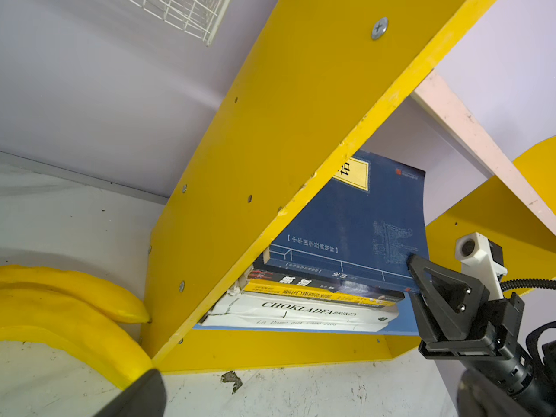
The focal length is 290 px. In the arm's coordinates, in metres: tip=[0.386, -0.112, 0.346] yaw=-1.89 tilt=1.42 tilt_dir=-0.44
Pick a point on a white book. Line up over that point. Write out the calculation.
White book: at (243, 310)
Where the gripper would land: below the picture
Gap right in the picture: about 0.028 m
Gap up in the picture: about 0.125 m
Picture right, in the arm's axes = (cos(yaw), sin(yaw)) = (cos(-1.89), sin(-1.89)) = (-0.314, -0.949)
Picture up, in the arm's axes = (-sin(yaw), cos(yaw)) = (0.949, -0.314)
Move = gap right * picture right + gap up * picture up = 0.028 * (-0.314, -0.949) + 0.125 * (0.949, -0.314) = (0.110, -0.066) m
Target = tip + move = (0.386, -0.112) + (0.110, -0.066) = (0.496, -0.178) m
Length of the move = sqrt(0.110^2 + (-0.066)^2) = 0.128 m
Lined up before moving (within 0.02 m)? 0.128 >= 0.02, so no
